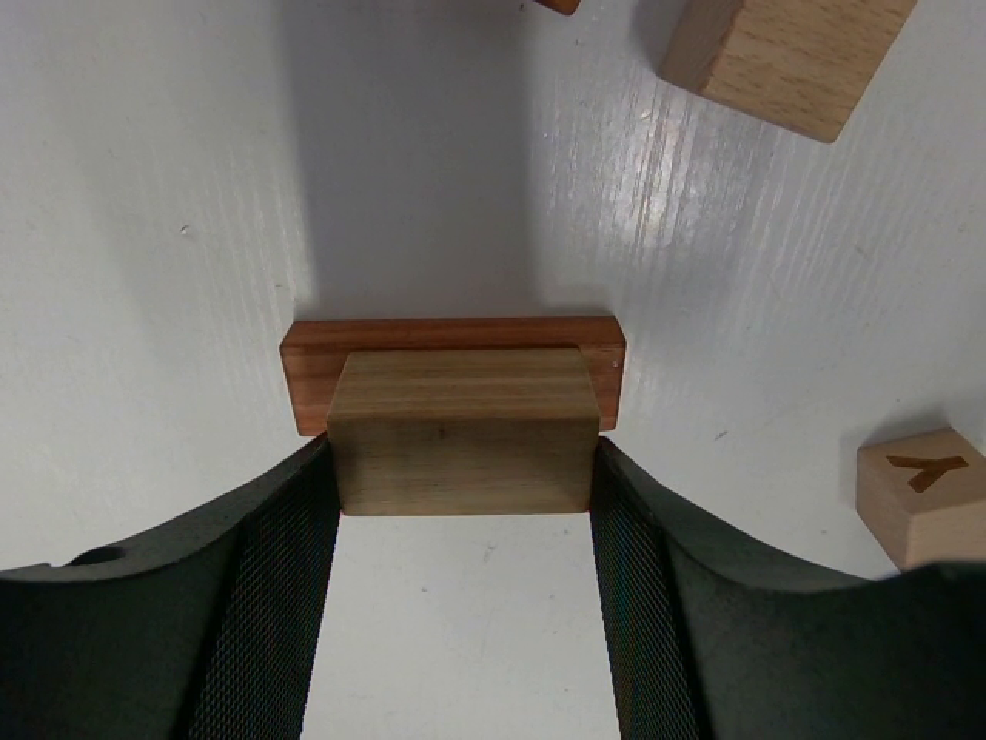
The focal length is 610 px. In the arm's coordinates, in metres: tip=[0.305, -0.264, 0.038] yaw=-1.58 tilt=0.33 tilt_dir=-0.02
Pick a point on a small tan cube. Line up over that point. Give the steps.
Small tan cube: pixel (918, 484)
Where the gripper would land: (466, 445)
Offset right in the image: about 0.131 m
Offset up in the image: about -0.025 m
Image right, in the arm's axes = (cos(yaw), sin(yaw)) = (cos(-1.58), sin(-1.58)) = (-0.009, -1.000)
Image up, in the arm's axes = (-sin(yaw), cos(yaw)) = (1.000, -0.009)
Move = offset right * image right + offset up * image up = 0.131 * (-0.009, -1.000) + (-0.025) * (1.000, -0.009) = (-0.026, -0.131) m
Goal = tip + move = (0.305, -0.264) + (-0.026, -0.131) = (0.279, -0.395) m
Length of the move = sqrt((-0.026)^2 + (-0.131)^2) = 0.134 m
Lined up before moving (within 0.02 m)? 0.134 >= 0.02, so no
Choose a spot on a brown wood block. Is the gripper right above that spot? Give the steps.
Brown wood block: pixel (792, 62)
Where the gripper would land: (466, 445)
Offset right in the image: about 0.058 m
Offset up in the image: about 0.086 m
Image right, in the arm's axes = (cos(yaw), sin(yaw)) = (cos(-1.58), sin(-1.58)) = (-0.009, -1.000)
Image up, in the arm's axes = (-sin(yaw), cos(yaw)) = (1.000, -0.009)
Move = offset right * image right + offset up * image up = 0.058 * (-0.009, -1.000) + 0.086 * (1.000, -0.009) = (0.085, -0.059) m
Goal = tip + move = (0.305, -0.264) + (0.085, -0.059) = (0.390, -0.323) m
Length of the move = sqrt(0.085^2 + (-0.059)^2) = 0.103 m
Lined up (within 0.02 m)? 0.103 >= 0.02, so no
